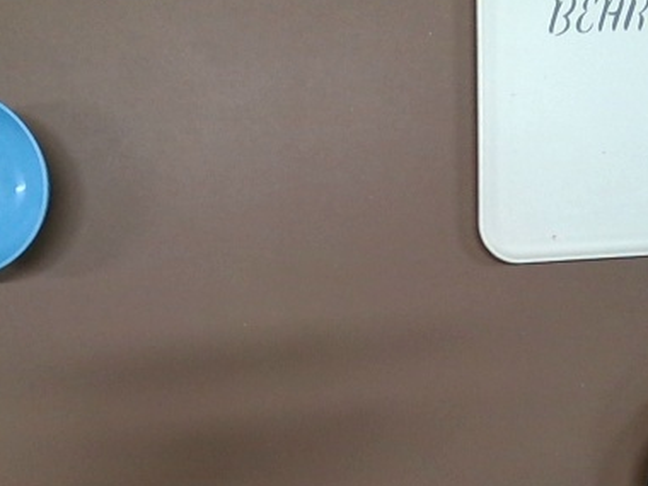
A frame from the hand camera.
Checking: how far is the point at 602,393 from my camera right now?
Approximately 573 mm.
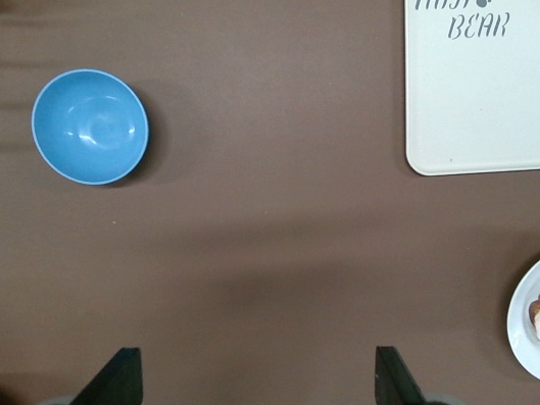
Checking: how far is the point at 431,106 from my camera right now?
Approximately 522 mm.
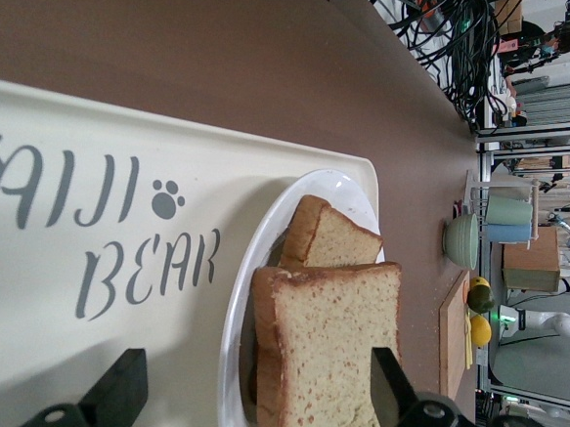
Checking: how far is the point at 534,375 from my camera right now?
Approximately 2153 mm.
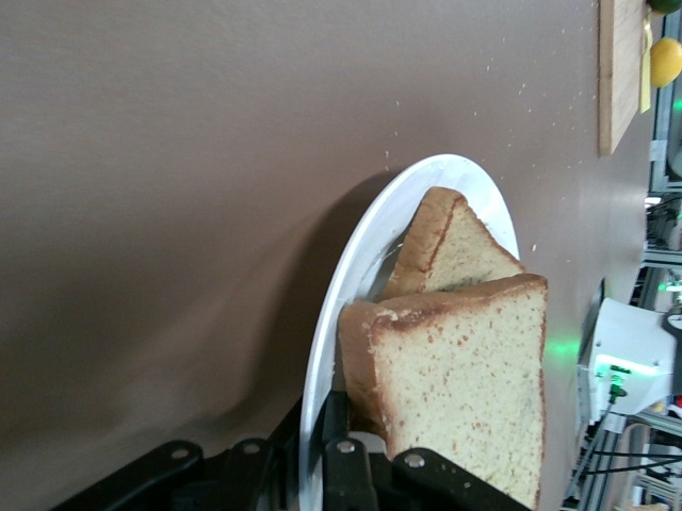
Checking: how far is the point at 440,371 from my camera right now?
Approximately 170 mm.
